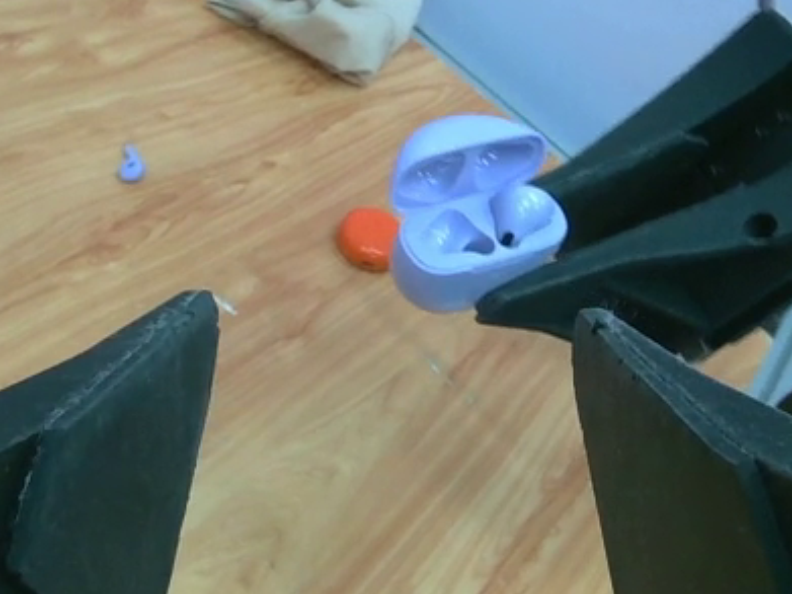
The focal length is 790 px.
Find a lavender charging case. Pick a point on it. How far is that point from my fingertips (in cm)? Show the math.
Where the fingertips would meet: at (389, 318), depth ~ 14.9 cm
Lavender charging case: at (458, 161), depth ~ 20.3 cm
Forward = object depth - fingertip depth = 20.3 - 14.9 = 5.4 cm
Right of the fingertips ~ 1.7 cm
Down from the fingertips ~ -3.3 cm
Straight-line distance = sqrt(forward**2 + right**2 + down**2) = sqrt(5.4**2 + 1.7**2 + (-3.3)**2) = 6.6 cm
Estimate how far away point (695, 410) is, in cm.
9.3
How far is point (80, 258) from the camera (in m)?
0.470
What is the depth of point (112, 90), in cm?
57.7
